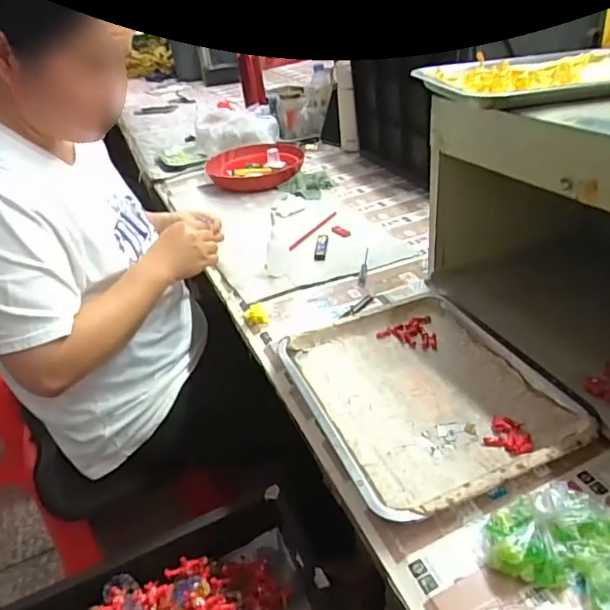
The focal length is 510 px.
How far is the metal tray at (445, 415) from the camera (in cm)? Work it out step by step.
Edge pixels: (368, 508), (582, 407)
True size ≈ 27.8 cm
Apparent size = √((582 - 368)² + (508 - 407)²) = 237 px
Depth = focal length · true size / apparent size = 510 · 27.8 / 237 = 59.8 cm
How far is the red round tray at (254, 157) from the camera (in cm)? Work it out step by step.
Edge pixels: (205, 170), (303, 161)
True size ≈ 25.3 cm
Apparent size = √((303 - 205)² + (170 - 161)²) = 98 px
Depth = focal length · true size / apparent size = 510 · 25.3 / 98 = 131.7 cm
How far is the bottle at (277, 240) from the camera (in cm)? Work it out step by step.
Edge pixels: (275, 212), (271, 277)
True size ≈ 10.8 cm
Apparent size = √((275 - 271)² + (277 - 212)²) = 65 px
Depth = focal length · true size / apparent size = 510 · 10.8 / 65 = 84.7 cm
